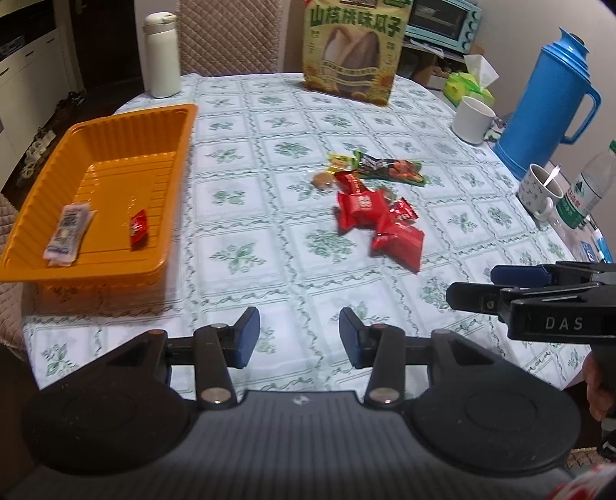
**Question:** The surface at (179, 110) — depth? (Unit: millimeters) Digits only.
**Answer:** 341

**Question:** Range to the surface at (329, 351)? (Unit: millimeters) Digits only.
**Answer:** 237

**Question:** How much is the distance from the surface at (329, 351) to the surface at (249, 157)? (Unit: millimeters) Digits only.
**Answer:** 277

